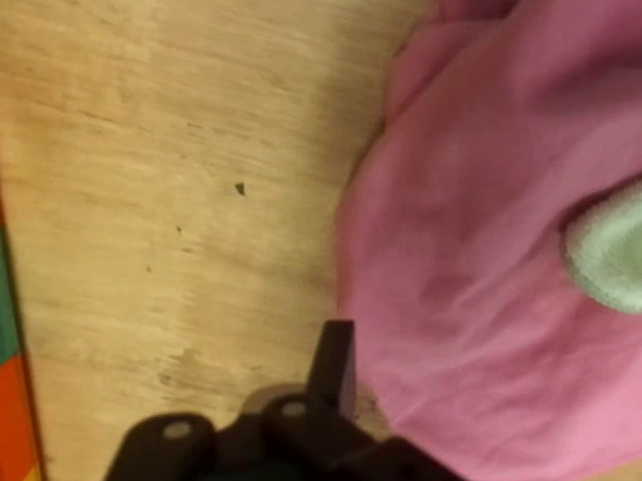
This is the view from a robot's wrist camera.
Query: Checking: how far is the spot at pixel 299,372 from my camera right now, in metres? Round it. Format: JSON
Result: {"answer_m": 0.26}
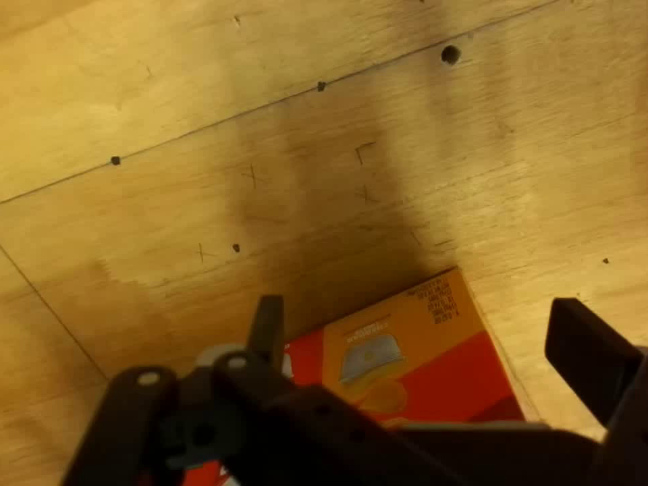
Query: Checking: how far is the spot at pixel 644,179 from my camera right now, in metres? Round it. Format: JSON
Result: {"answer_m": 0.29}
